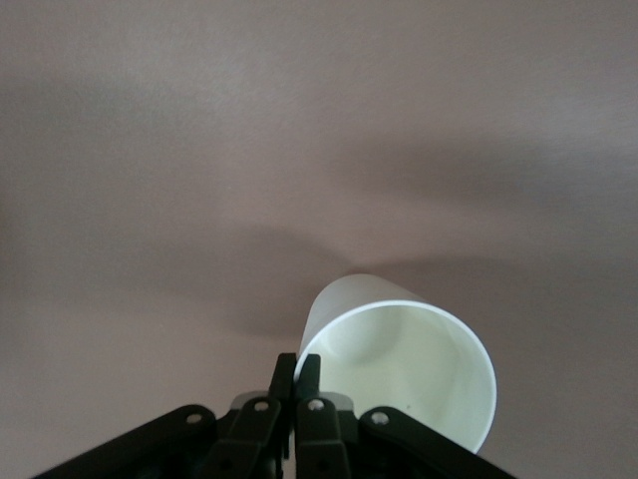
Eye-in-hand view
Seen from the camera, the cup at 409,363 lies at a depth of 20 cm.
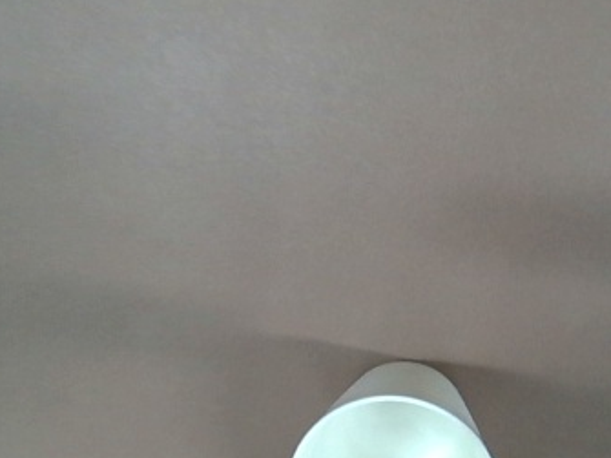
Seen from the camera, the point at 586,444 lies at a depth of 31 cm.
